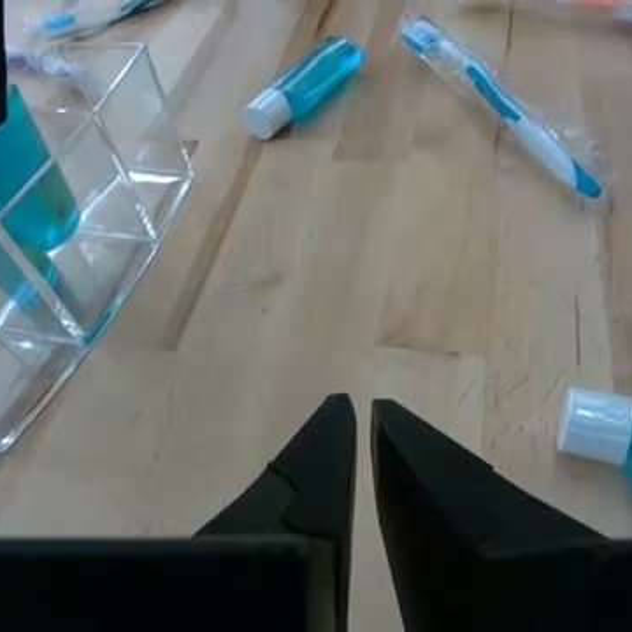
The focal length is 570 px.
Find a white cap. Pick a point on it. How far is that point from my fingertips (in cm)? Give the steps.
Where the fingertips would meet: pixel (361, 421), depth ≈ 11.0 cm
White cap: pixel (597, 415), depth ≈ 18.3 cm
Forward = object depth − fingertip depth = 18.3 − 11.0 = 7.3 cm
Right of the fingertips ≈ 8.3 cm
Down from the fingertips ≈ 1.1 cm
Distance = √(forward² + right² + down²) = √(7.3² + 8.3² + 1.1²) = 11.1 cm
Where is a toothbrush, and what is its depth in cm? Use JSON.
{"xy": [453, 62], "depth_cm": 34.0}
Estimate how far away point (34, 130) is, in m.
0.23
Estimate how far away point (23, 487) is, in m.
0.22
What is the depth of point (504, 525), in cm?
6.1
